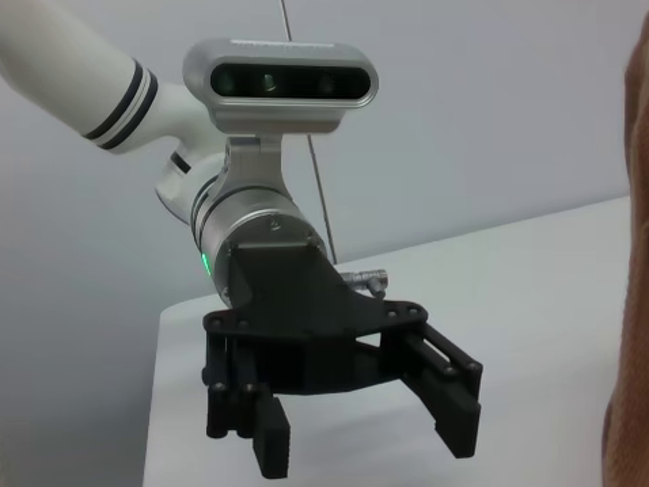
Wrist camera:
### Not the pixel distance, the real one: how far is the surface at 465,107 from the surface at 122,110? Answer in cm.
44.1 centimeters

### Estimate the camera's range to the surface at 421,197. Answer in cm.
86.9 centimeters

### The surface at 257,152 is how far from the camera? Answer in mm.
471 millimeters

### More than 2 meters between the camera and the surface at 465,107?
No

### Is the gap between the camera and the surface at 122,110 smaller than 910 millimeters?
Yes

